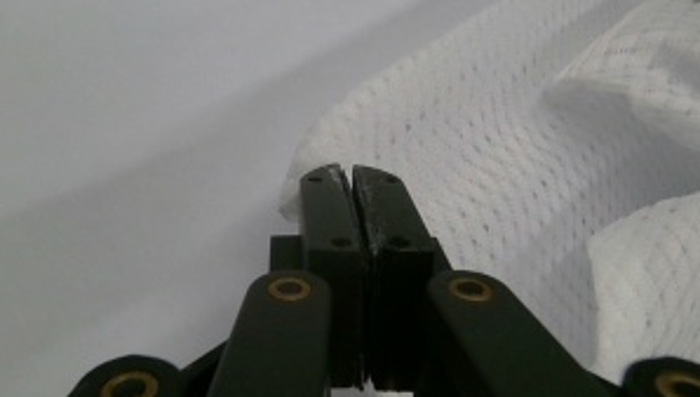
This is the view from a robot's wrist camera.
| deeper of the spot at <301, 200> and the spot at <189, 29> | spot at <189, 29> |
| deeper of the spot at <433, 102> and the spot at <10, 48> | spot at <433, 102> |
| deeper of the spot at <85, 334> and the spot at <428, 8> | spot at <428, 8> |
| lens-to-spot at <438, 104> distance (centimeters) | 17.0 |
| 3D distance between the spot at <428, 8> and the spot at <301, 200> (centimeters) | 13.3 |
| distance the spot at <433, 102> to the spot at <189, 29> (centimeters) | 8.1 |
